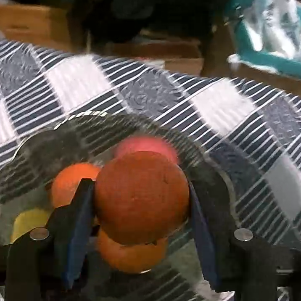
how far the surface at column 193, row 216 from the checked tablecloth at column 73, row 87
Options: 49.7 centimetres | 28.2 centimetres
28.2 centimetres
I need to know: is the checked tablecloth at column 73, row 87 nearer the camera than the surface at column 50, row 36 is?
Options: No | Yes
Yes
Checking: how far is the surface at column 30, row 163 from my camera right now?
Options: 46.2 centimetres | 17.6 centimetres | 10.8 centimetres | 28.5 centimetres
28.5 centimetres
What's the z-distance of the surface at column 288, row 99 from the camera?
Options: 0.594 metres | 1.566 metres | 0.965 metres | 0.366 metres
0.366 metres
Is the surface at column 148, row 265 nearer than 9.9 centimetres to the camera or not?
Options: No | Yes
No
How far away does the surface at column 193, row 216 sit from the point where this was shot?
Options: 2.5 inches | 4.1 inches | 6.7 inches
4.1 inches
